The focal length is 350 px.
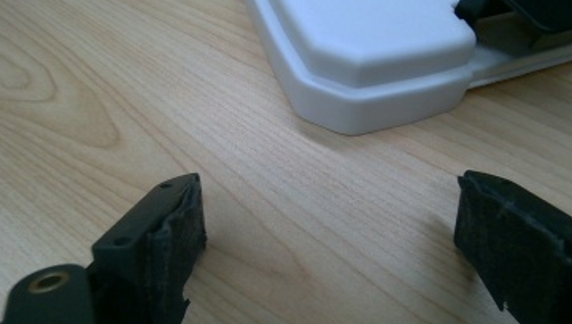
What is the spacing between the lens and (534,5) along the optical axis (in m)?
0.09

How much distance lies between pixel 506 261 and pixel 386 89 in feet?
0.20

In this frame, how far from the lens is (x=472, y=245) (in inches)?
3.21

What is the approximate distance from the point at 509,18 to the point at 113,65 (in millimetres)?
153

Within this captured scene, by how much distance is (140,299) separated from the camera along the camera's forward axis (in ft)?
0.20

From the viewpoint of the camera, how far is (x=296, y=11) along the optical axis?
0.11 metres

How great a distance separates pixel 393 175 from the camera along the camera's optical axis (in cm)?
11.3

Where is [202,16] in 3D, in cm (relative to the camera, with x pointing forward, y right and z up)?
(15.7, -3.7, 6.5)

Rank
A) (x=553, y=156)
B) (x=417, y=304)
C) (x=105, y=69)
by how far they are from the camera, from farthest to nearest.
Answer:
(x=105, y=69) → (x=553, y=156) → (x=417, y=304)

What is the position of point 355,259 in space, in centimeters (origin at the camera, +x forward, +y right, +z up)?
(10.0, 2.0, -2.9)

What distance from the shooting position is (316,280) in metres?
0.10

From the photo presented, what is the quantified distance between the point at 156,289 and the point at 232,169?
0.185ft

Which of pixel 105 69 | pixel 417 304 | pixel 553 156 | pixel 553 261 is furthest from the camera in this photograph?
pixel 105 69

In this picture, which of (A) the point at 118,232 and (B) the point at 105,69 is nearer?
(A) the point at 118,232

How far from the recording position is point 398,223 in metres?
0.10

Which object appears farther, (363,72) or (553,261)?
(363,72)

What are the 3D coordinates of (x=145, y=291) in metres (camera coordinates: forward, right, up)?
(0.063, -0.026, -0.024)

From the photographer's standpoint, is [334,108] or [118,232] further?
[334,108]

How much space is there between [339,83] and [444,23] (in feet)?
0.13

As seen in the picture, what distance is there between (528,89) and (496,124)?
0.079 ft

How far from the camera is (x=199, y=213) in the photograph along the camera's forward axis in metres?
0.09

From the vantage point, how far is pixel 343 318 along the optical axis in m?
0.09

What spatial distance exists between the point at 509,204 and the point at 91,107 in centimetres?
13.8
